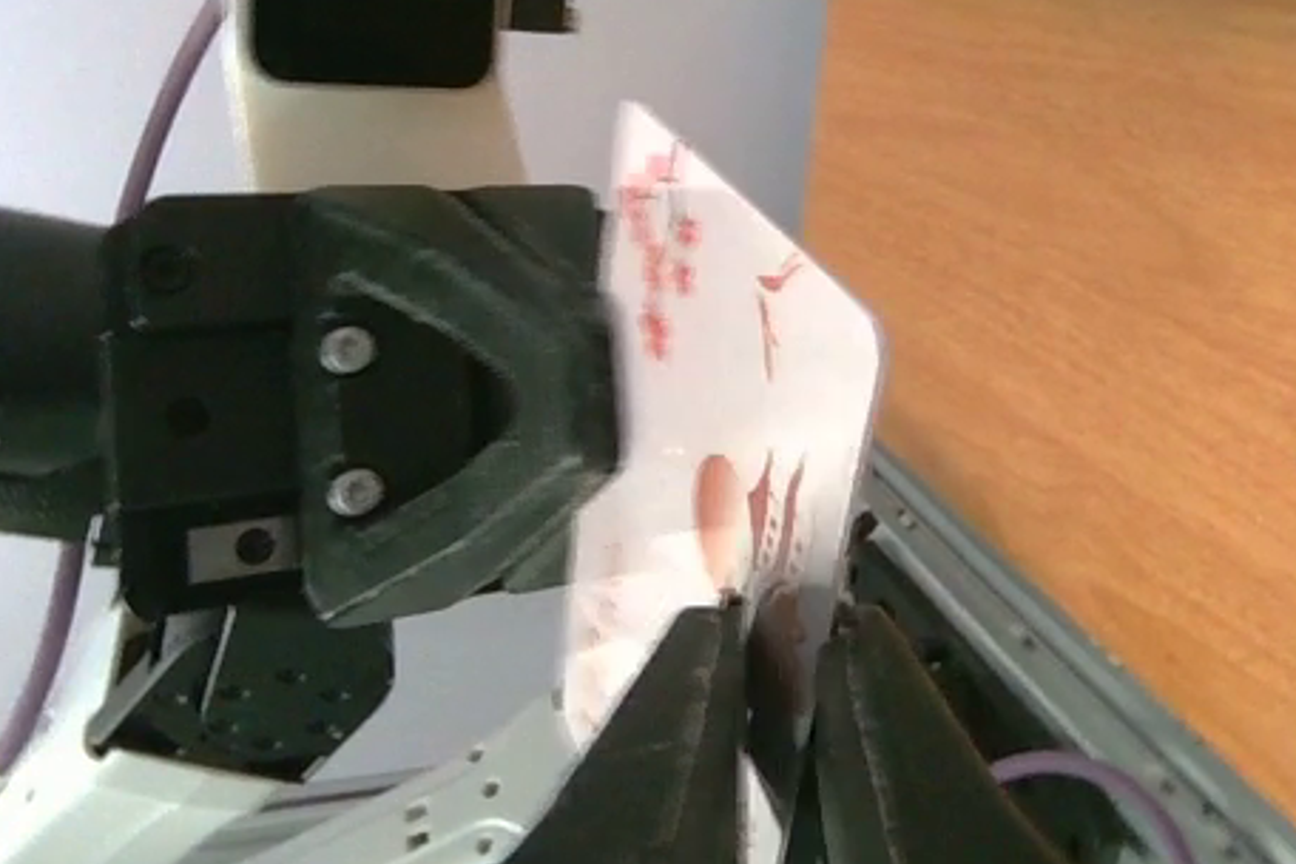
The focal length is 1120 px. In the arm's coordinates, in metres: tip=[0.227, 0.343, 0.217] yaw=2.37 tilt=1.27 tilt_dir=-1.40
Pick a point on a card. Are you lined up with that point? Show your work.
Card: pixel (746, 353)
Where the gripper would land if it went straight down: (780, 663)
Gap right in the picture: about -0.002 m
Gap up in the picture: about 0.027 m
Picture right, in the arm's axes = (cos(yaw), sin(yaw)) = (cos(2.37), sin(2.37)) = (-0.717, 0.697)
Picture up, in the arm's axes = (-sin(yaw), cos(yaw)) = (-0.697, -0.717)
Move = gap right * picture right + gap up * picture up = -0.002 * (-0.717, 0.697) + 0.027 * (-0.697, -0.717) = (-0.017, -0.021) m
New position = tip + move = (0.227, 0.343) + (-0.017, -0.021) = (0.210, 0.322) m
Length of the move = sqrt((-0.017)^2 + (-0.021)^2) = 0.027 m
Lined up (within 0.02 m)? 0.027 >= 0.02, so no
